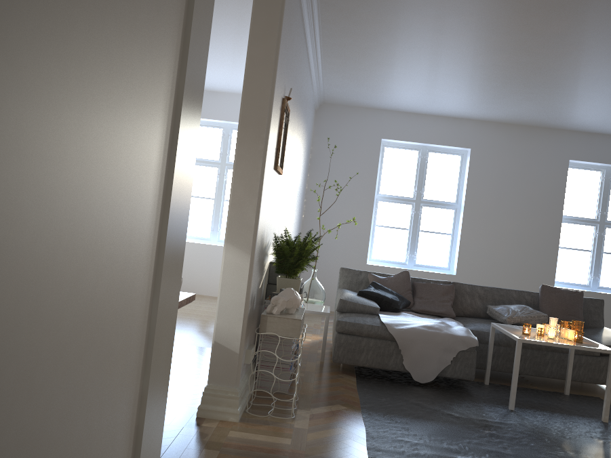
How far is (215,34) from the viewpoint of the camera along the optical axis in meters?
5.64

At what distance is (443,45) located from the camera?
5.15m

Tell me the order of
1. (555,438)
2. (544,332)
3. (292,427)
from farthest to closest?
1. (544,332)
2. (555,438)
3. (292,427)

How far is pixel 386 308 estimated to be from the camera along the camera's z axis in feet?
17.0

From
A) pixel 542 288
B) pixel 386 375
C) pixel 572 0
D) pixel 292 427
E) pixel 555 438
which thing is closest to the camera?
pixel 292 427

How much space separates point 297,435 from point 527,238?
5.80 meters

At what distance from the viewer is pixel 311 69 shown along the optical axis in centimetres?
608

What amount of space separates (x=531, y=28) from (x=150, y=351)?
4350 millimetres

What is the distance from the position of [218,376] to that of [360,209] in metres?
5.09

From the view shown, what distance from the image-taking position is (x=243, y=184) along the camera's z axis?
10.9ft

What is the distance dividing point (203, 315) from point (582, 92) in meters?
4.60

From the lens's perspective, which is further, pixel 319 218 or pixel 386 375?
pixel 319 218

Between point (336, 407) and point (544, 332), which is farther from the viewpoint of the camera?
point (544, 332)

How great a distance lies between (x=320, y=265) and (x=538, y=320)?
341 centimetres

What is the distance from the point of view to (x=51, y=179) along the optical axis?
62 centimetres

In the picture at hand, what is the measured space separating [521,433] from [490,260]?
182 inches

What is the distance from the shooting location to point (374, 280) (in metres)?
5.70

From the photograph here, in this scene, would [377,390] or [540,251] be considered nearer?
[377,390]

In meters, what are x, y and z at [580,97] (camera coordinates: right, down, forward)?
(2.88, -1.38, 6.28)

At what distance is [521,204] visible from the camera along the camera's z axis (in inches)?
316

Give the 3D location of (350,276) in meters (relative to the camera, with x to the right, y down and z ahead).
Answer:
(0.44, 0.46, 5.85)

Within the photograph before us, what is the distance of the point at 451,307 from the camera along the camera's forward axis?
219 inches

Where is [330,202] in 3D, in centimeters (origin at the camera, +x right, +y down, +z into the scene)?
(34, -36, 815)
